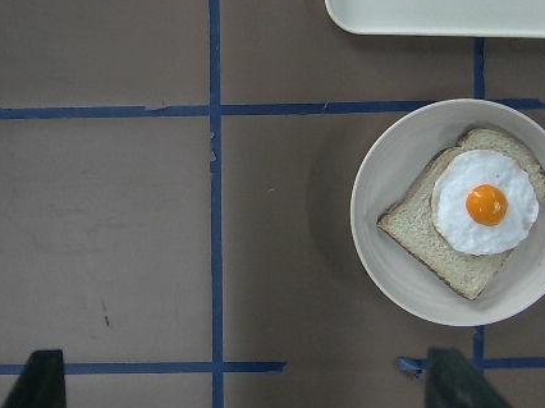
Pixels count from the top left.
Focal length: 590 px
In gripper coordinates, the vertical delta from the gripper's pointing axis to the plate at pixel (397, 159) is 0.9cm up.
Relative to the gripper, the bread at pixel (467, 274) is on the right.
Measured from the fingertips, the egg-topped slice at pixel (485, 201) is 42.1cm away.
To grasp the plate at pixel (397, 159), the jaws have to slide right.
In the pointing direction, the distance still to close between the jaws and the bread at pixel (467, 274) is 35.3cm.
